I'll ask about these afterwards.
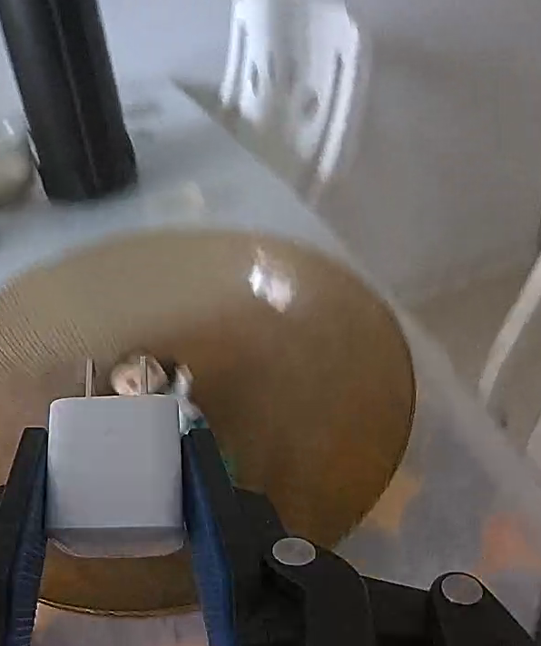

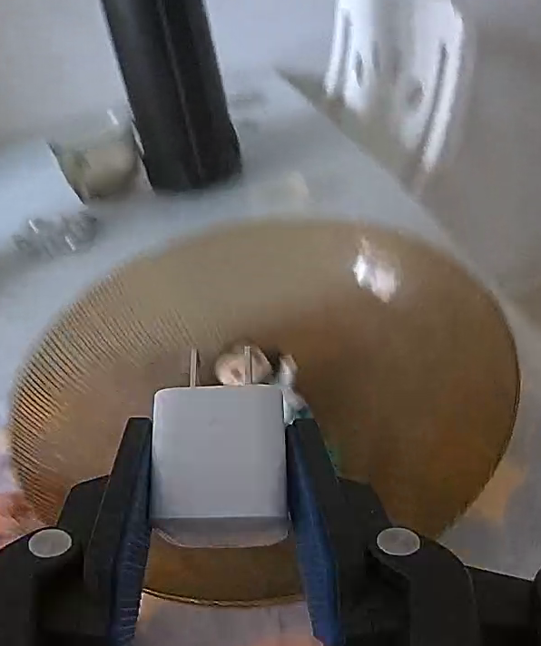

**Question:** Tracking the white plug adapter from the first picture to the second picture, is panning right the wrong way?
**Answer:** no

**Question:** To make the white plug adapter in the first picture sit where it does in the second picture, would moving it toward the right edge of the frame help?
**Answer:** yes

